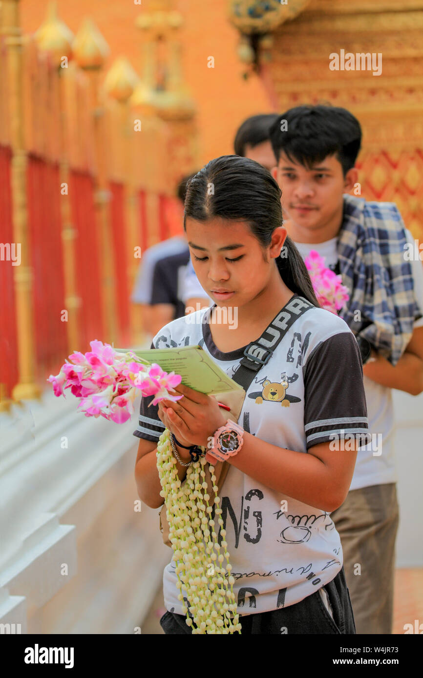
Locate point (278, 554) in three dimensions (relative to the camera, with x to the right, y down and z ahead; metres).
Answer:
(0.12, 0.39, 2.82)

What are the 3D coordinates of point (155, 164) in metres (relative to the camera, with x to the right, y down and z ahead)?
(-0.56, -1.72, 15.50)

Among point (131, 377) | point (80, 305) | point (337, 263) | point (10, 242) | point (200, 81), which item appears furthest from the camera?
point (200, 81)

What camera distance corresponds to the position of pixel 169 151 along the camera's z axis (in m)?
16.8

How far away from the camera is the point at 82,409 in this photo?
8.27 ft

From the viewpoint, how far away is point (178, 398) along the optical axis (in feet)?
8.02

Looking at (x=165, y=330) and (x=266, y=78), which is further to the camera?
(x=266, y=78)

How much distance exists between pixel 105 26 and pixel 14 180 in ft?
46.4

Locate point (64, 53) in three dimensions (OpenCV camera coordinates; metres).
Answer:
(-0.83, -1.61, 8.84)

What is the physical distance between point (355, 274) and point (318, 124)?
0.43 meters

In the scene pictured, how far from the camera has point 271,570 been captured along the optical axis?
2811 mm

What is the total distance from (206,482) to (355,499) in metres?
1.73

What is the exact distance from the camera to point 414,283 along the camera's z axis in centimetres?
432

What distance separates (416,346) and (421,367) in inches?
2.5

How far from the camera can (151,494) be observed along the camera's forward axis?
304 centimetres

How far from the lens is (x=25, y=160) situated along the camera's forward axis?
6.57m

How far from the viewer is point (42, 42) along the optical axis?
8.62m

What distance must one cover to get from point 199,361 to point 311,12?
542 cm

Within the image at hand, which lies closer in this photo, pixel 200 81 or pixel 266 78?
pixel 266 78

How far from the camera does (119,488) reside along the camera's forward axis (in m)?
7.40

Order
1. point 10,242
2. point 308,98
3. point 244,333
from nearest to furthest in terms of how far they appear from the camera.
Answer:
point 244,333 → point 10,242 → point 308,98

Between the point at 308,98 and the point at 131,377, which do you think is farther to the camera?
the point at 308,98

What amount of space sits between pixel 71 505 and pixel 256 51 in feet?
9.88
